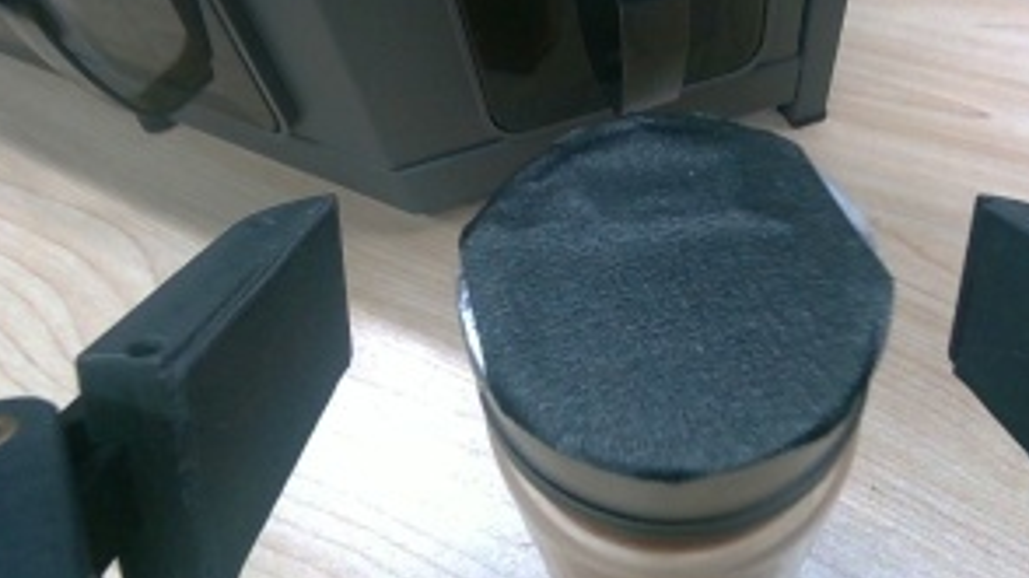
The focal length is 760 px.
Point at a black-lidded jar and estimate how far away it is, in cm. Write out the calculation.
Location: (680, 285)
Edges: (474, 357), (876, 357)
Apparent size = 876 − 474 = 402 px
True size ≈ 5.9 cm
Distance = focal length × true size / apparent size = 760 × 5.9 / 402 = 11.2 cm
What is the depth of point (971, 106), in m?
0.293
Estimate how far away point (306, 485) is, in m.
0.222
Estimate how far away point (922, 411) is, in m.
0.219
